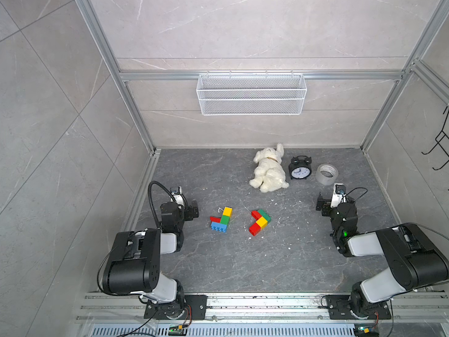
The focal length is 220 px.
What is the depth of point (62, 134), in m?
0.681
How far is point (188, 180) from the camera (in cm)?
109.4
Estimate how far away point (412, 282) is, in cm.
44.2
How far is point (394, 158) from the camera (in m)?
1.057
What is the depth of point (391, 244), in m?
0.486
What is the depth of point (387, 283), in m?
0.549
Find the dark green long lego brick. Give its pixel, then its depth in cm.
(263, 214), 94.7 cm
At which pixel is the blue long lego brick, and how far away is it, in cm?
(216, 226), 91.5 cm
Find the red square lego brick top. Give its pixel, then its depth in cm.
(255, 228), 91.3 cm
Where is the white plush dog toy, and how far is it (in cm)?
(269, 176), 98.8 cm
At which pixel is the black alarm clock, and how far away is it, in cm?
(300, 167), 103.7 cm
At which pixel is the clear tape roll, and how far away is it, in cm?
(326, 174), 111.3 cm
